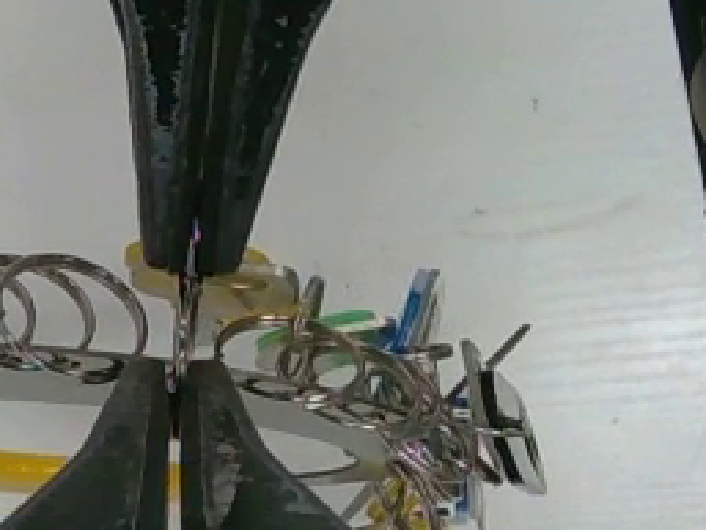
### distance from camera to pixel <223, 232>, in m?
0.126

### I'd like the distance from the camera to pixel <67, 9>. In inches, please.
14.6

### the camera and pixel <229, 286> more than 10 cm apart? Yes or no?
yes

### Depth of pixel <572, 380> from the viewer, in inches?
12.5

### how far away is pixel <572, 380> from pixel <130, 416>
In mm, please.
218

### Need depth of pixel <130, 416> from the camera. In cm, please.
11.6

